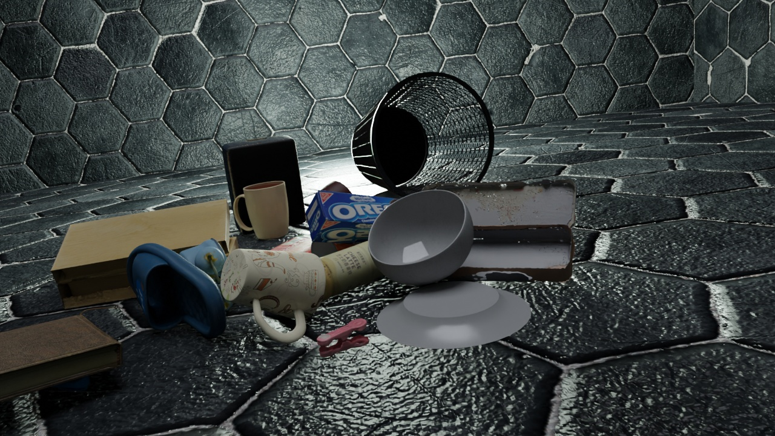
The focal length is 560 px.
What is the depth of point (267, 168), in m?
1.130
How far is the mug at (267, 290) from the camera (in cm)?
62.9
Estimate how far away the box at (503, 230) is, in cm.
74.4
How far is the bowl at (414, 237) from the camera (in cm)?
70.0
